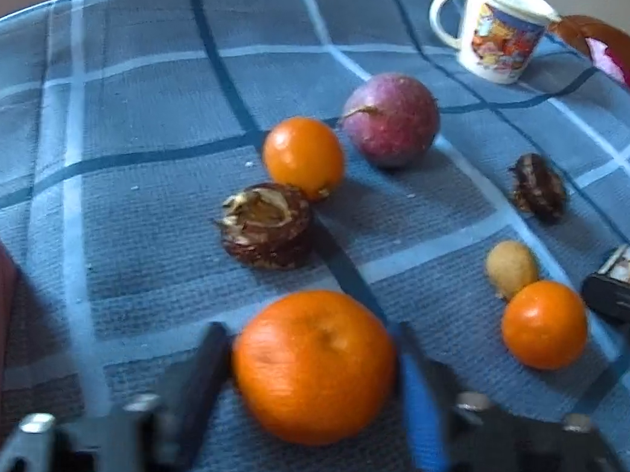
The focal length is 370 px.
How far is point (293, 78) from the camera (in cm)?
24.9
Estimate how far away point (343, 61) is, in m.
0.28
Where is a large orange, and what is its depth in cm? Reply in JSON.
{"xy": [312, 364], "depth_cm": 8.8}
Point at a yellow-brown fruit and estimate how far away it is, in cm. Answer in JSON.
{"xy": [512, 269], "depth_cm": 13.9}
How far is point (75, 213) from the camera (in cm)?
14.6
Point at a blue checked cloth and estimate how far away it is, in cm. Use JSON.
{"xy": [126, 114], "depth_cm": 19.7}
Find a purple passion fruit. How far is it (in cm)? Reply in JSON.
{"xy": [391, 120], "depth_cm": 16.6}
